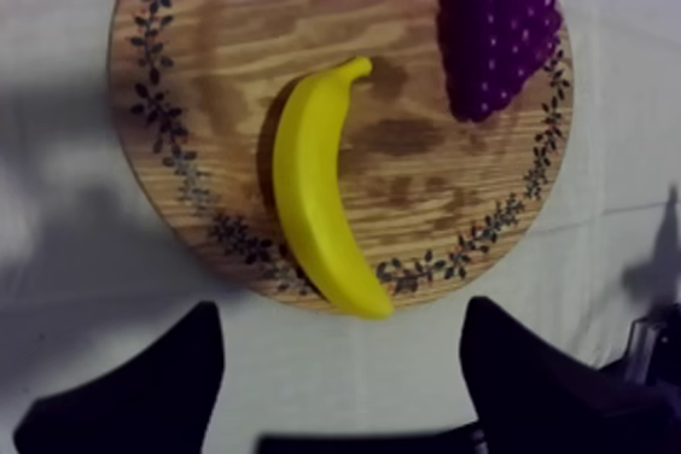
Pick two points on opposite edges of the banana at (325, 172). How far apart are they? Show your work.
True span ≈ 13.9 cm
Edge pixels: (317, 72), (338, 308)
Apparent span = √((338 - 317)² + (308 - 72)²) = 237 px
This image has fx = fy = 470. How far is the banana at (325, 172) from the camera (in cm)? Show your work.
Distance = focal length × true span / apparent span = 470 × 13.9 / 237 = 27.6 cm
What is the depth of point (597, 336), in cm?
40.3
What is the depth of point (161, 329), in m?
0.27
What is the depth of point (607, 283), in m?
0.40
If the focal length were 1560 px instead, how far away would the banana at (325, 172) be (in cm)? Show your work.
Distance = focal length × true span / apparent span = 1560 × 13.9 / 237 = 91.5 cm
